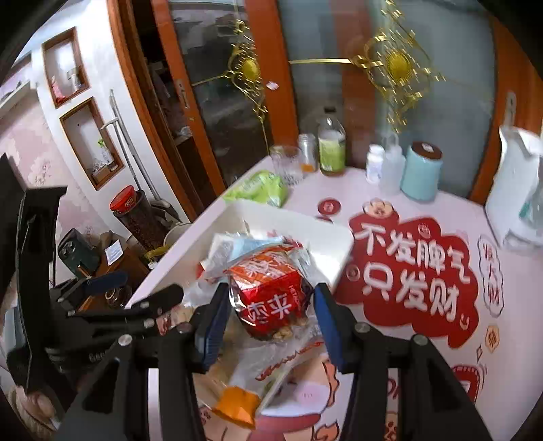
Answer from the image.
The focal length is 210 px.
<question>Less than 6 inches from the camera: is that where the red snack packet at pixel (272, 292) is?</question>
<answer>Yes.</answer>
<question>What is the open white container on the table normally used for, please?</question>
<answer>Holding or storing items.</answer>
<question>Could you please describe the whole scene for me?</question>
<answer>A two-fingered black gripper is above a table covered with a floral-patterned cloth, with an open white container of assorted packaging below it. Bottles, a jar and other containers stand towards the back of the table. Behind them are wood-framed panels with gold-coloured decorative designs.</answer>
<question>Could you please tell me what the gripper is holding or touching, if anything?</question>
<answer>The gripper is holding a clear, crinkled plastic package with dark red contents or printing.</answer>
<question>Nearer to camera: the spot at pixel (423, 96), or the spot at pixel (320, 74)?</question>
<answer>The spot at pixel (423, 96).</answer>
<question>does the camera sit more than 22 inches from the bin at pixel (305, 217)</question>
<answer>No.</answer>
